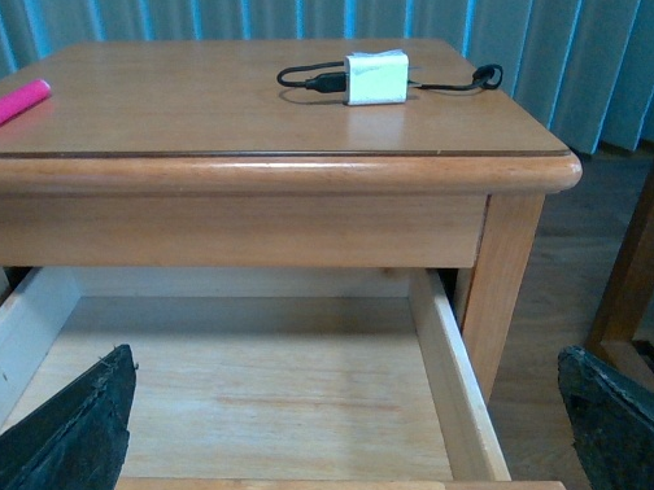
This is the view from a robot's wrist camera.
Camera-to-white charger block range? (Unit: inches) Round it.
16 inches
Camera-to-drawer near (310, 412) range? (Unit: inches) Round it.
16 inches
Looking at the picture, what's the actual width of the white charger block? (Unit: inches) Round it.
2 inches
